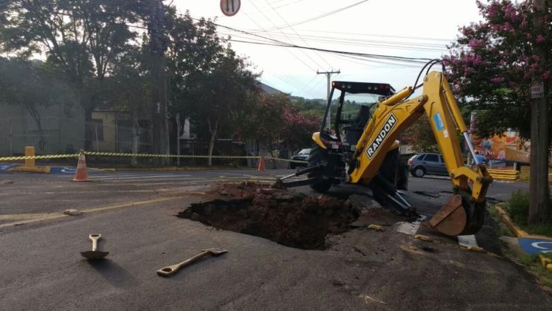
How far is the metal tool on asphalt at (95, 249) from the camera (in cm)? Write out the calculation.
Opposite edges: (79, 252), (109, 252)
Real span ~ 31.3 cm
Span in the image = 109 - 79 = 30 px
Focal length ~ 400 px
Distance = focal length * real span / span in the image = 400 * 31.3 / 30 = 417.3 cm
